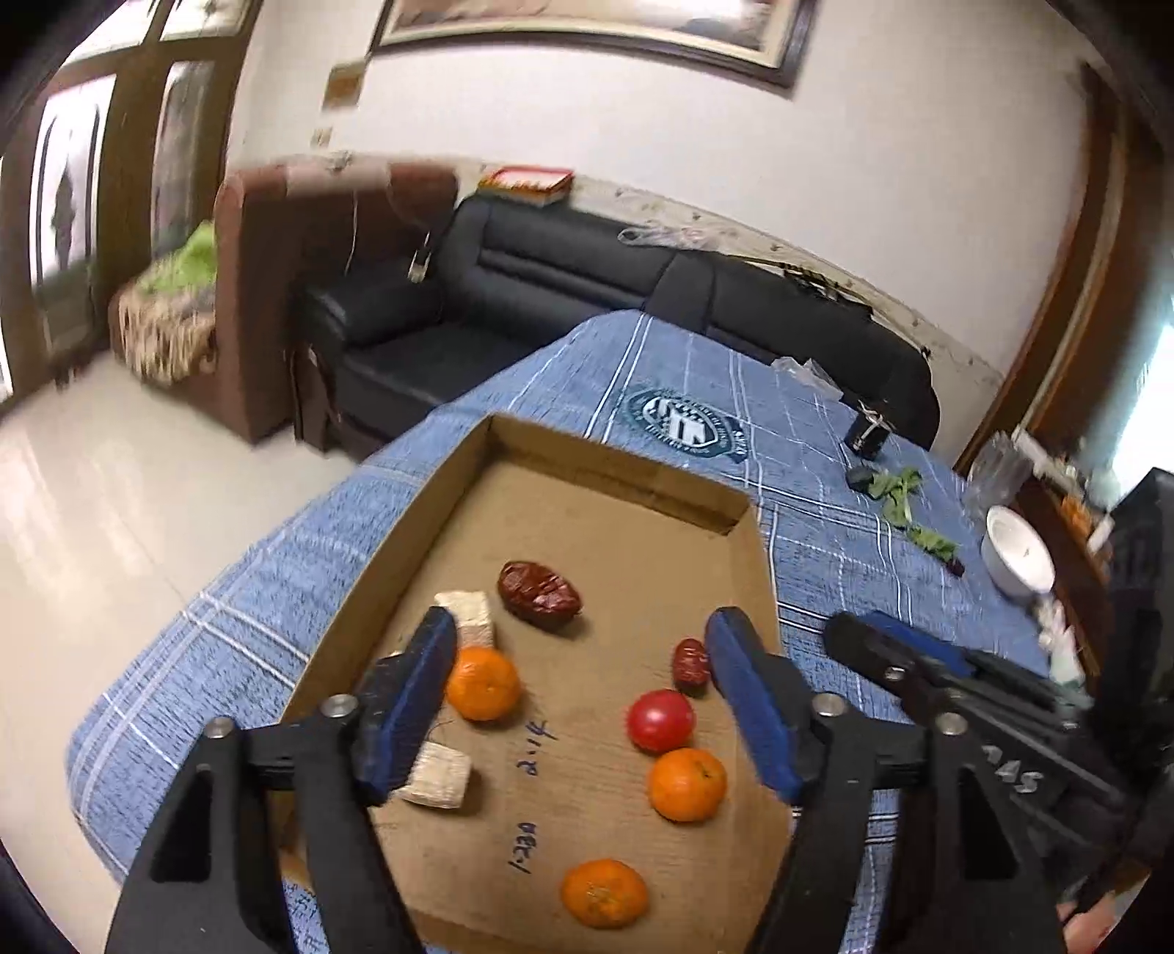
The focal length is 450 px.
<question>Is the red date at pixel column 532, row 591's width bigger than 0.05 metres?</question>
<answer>no</answer>
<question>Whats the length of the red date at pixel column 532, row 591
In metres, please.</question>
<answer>0.043 metres</answer>
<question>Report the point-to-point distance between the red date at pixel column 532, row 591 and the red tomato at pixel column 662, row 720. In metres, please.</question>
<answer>0.088 metres</answer>
